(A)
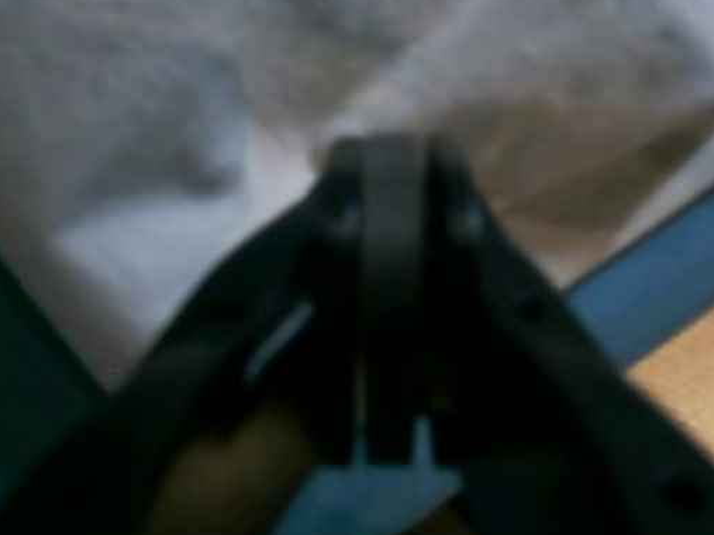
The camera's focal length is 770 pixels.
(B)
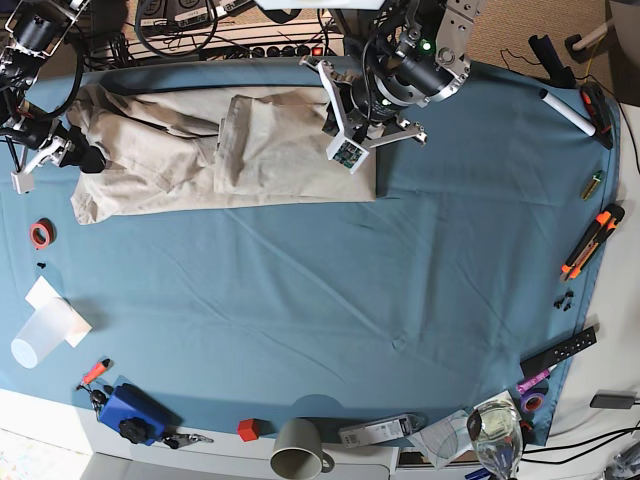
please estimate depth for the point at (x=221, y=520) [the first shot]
3.1 in
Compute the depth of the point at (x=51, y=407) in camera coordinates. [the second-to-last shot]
6.5 in
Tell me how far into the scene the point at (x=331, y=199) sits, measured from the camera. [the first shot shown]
3.9 in
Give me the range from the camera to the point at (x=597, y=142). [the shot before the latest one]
6.1 in
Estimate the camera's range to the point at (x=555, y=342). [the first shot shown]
3.1 in
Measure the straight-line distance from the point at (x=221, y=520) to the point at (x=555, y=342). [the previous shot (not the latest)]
1.5 in
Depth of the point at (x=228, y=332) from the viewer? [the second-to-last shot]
3.2 in
